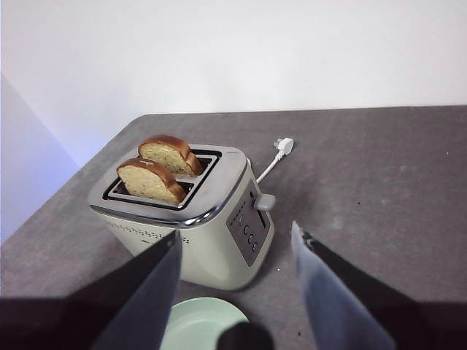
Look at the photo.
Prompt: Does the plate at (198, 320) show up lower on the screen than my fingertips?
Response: yes

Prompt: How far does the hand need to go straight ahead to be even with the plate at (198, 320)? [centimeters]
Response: 27.6

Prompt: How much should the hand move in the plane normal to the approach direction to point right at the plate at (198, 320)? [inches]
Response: left by 2.4, down by 12.2

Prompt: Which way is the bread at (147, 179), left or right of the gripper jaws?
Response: left

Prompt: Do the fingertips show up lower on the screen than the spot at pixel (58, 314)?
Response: no

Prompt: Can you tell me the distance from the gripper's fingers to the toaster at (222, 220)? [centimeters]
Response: 29.6

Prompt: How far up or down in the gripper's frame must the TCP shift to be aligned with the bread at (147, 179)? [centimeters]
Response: down by 9.9

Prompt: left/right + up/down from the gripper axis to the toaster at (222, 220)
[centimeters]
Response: left by 2.1, down by 13.4

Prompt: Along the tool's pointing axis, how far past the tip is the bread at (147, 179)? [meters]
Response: 0.318

